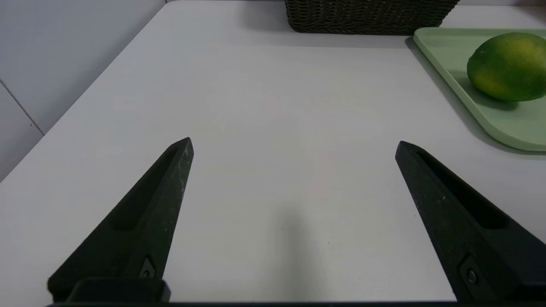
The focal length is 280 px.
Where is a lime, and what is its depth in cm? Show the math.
Location: (507, 66)
Opposite edges: (506, 33), (506, 101)
Apparent size = 101 − 33 = 68 px
Physical size ≈ 6.8 cm
Depth = focal length × physical size ÷ apparent size = 280 × 6.8 ÷ 68 = 28.0 cm
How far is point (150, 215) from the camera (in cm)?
7.8
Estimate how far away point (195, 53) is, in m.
0.382
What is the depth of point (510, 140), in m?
0.242
